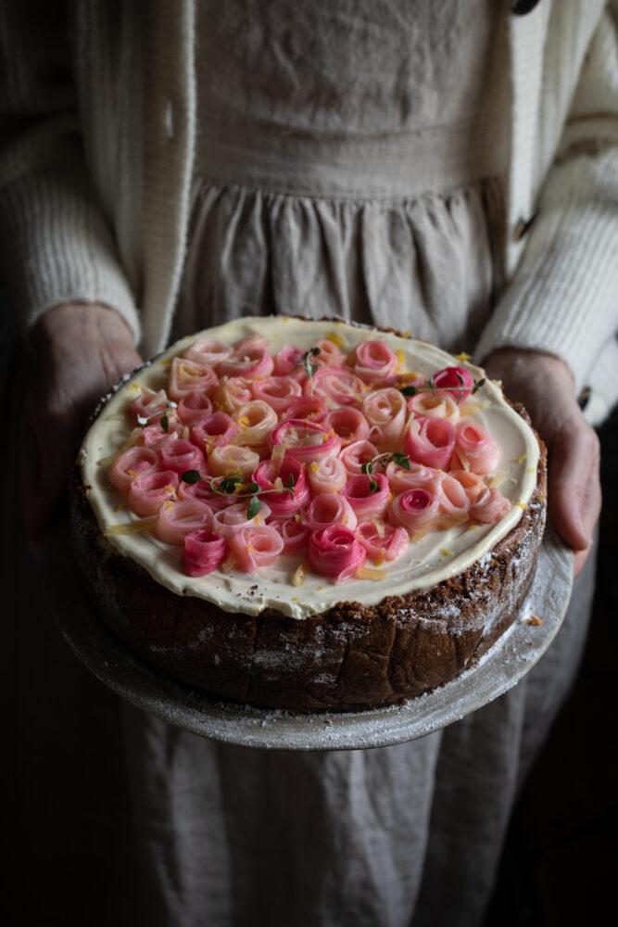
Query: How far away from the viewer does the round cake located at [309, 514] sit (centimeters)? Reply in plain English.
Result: The range from the camera to the round cake located at [309, 514] is 66.6 centimeters.
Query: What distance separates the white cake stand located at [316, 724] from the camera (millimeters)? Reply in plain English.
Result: The range from the camera to the white cake stand located at [316, 724] is 658 millimeters.
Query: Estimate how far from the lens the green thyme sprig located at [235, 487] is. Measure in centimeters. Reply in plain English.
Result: Looking through the camera, the green thyme sprig located at [235, 487] is about 67.1 centimeters away.
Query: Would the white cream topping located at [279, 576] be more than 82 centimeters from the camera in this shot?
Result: No.
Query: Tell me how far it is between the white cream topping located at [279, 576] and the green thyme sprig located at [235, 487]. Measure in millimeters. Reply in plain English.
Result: Between the white cream topping located at [279, 576] and the green thyme sprig located at [235, 487], the distance is 53 millimeters.
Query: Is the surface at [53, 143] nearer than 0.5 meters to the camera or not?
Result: No.
